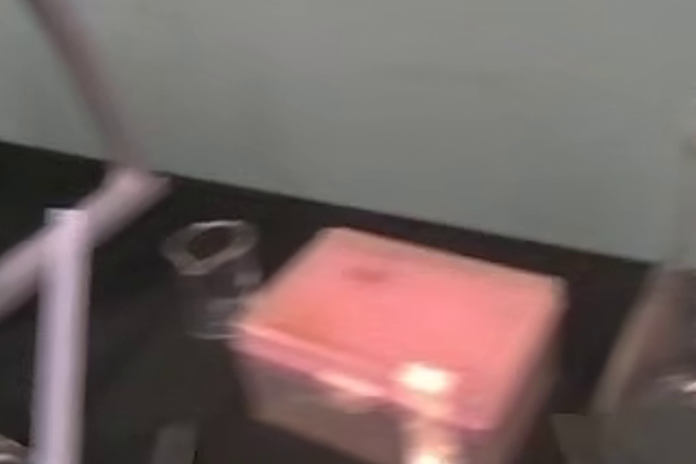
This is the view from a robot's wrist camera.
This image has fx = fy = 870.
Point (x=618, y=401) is 2.0 centimetres above the table.
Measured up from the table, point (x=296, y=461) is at 0.0 centimetres.
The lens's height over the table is 28.8 centimetres.
